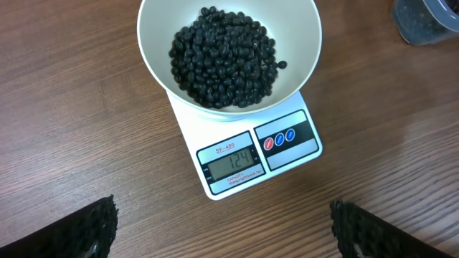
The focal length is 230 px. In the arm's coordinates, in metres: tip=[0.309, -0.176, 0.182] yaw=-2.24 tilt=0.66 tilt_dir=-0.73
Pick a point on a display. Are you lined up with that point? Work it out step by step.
Display: at (237, 161)
Spot straight below the gripper: (222, 190)
Offset right in the picture ≈ 0.016 m
Offset up in the picture ≈ 0.033 m
Picture right, in the arm's axes = (cos(yaw), sin(yaw)) = (cos(-2.24), sin(-2.24)) = (-0.620, -0.784)
Picture up, in the arm's axes = (-sin(yaw), cos(yaw)) = (0.784, -0.620)
Move = offset right × picture right + offset up × picture up = 0.016 × (-0.620, -0.784) + 0.033 × (0.784, -0.620) = (0.016, -0.033) m
Target = tip + move = (0.309, -0.176) + (0.016, -0.033) = (0.325, -0.209) m
Length of the move = √(0.016² + (-0.033)²) = 0.037 m
Lined up (within 0.02 m)? 0.037 ≥ 0.02, so no
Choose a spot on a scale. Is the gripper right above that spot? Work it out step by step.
Scale: at (247, 147)
Spot straight below the gripper: (222, 190)
Offset right in the picture ≈ 0.029 m
Offset up in the picture ≈ 0.049 m
Picture right, in the arm's axes = (cos(yaw), sin(yaw)) = (cos(-2.24), sin(-2.24)) = (-0.620, -0.784)
Picture up, in the arm's axes = (-sin(yaw), cos(yaw)) = (0.784, -0.620)
Move = offset right × picture right + offset up × picture up = 0.029 × (-0.620, -0.784) + 0.049 × (0.784, -0.620) = (0.020, -0.053) m
Target = tip + move = (0.309, -0.176) + (0.020, -0.053) = (0.329, -0.229) m
Length of the move = √(0.020² + (-0.053)²) = 0.057 m
Lined up (within 0.02 m)? 0.057 ≥ 0.02, so no
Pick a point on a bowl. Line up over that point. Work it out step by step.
Bowl: at (289, 18)
Spot straight below the gripper: (222, 190)
Offset right in the picture ≈ 0.068 m
Offset up in the picture ≈ 0.184 m
Picture right, in the arm's axes = (cos(yaw), sin(yaw)) = (cos(-2.24), sin(-2.24)) = (-0.620, -0.784)
Picture up, in the arm's axes = (-sin(yaw), cos(yaw)) = (0.784, -0.620)
Move = offset right × picture right + offset up × picture up = 0.068 × (-0.620, -0.784) + 0.184 × (0.784, -0.620) = (0.102, -0.167) m
Target = tip + move = (0.309, -0.176) + (0.102, -0.167) = (0.411, -0.343) m
Length of the move = √(0.102² + (-0.167)²) = 0.196 m
Lined up before the move (within 0.02 m)? 0.196 ≥ 0.02, so no
